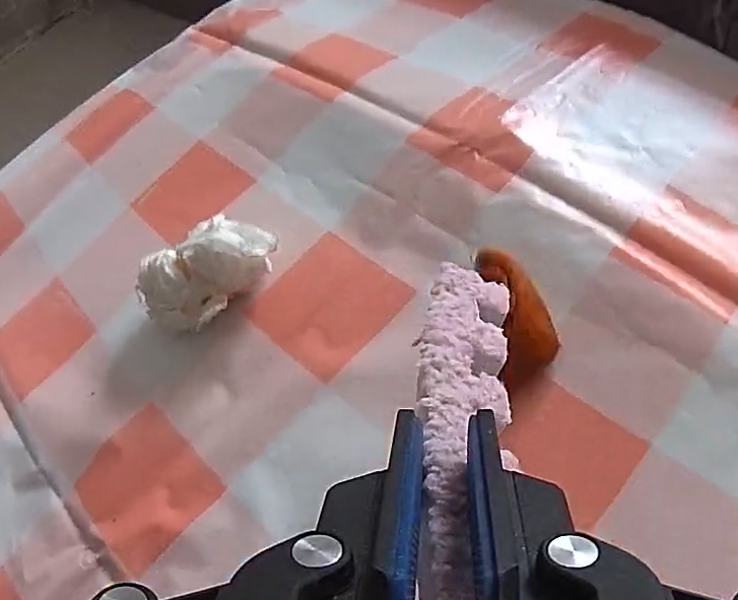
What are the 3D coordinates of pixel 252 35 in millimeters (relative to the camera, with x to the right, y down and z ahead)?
(-82, -176, 390)

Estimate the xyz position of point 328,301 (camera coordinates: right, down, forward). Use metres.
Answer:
(-0.018, 0.000, 0.271)

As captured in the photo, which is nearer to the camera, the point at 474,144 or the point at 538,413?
the point at 538,413

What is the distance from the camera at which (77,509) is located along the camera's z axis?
0.241m

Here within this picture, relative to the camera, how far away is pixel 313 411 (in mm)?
244

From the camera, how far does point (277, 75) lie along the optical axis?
35.5cm

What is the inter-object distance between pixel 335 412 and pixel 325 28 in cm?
25.8

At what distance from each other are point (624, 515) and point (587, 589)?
14.8 centimetres

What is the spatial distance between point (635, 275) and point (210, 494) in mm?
190

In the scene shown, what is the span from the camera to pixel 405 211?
0.929ft

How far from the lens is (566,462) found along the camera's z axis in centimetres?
21.0

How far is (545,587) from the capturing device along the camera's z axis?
0.069m

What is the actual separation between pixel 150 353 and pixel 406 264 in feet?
0.406

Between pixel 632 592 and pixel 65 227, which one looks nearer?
pixel 632 592

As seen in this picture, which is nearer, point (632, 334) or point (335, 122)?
point (632, 334)

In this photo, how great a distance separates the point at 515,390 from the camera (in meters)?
0.228

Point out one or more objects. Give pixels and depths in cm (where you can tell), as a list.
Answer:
- pink foam strip [460, 367]
- crumpled white tissue [201, 280]: 25.6 cm

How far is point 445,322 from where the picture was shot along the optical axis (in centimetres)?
15.1
